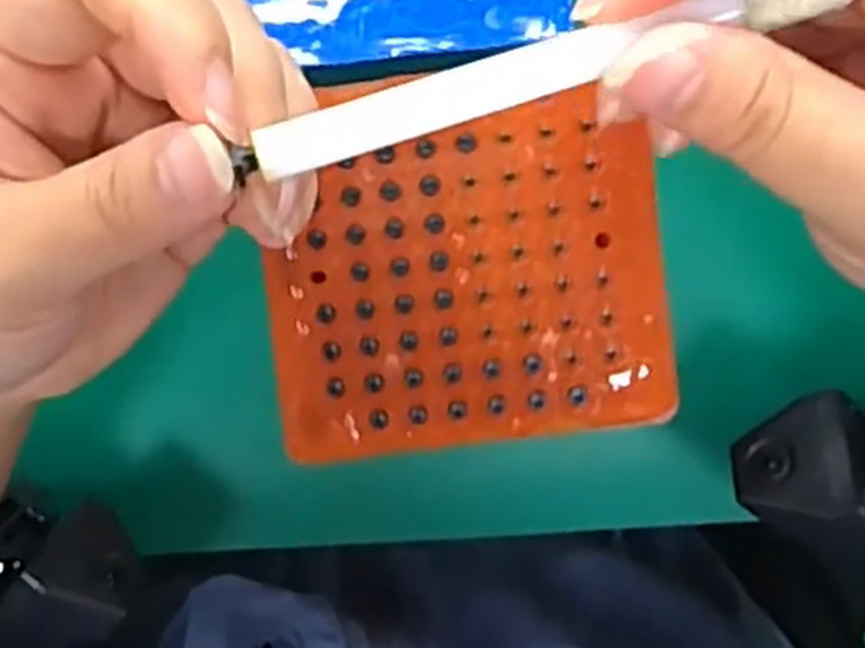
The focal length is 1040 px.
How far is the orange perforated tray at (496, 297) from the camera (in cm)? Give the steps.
Edge pixels: (267, 297), (662, 249)
Physical size ≈ 9.0 cm
Size in the image = √((662 − 267)² + (297 − 249)²) = 398 px
Depth = focal length × physical size / size in the image = 1040 × 9.0 / 398 = 23.5 cm
